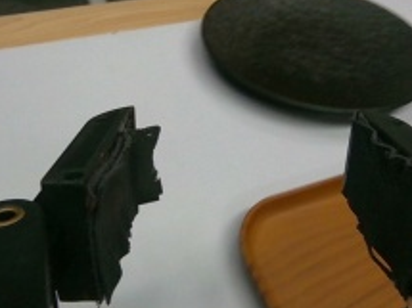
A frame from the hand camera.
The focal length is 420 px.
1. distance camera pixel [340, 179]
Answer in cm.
That's 27.3 cm.
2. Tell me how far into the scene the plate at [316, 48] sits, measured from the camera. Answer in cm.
It's roughly 38.1 cm from the lens.
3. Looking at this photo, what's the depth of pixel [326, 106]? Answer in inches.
Looks like 12.7 in.
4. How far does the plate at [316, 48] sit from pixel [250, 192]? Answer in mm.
I get 177 mm.
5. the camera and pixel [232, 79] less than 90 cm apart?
yes
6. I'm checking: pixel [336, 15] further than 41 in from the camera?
no
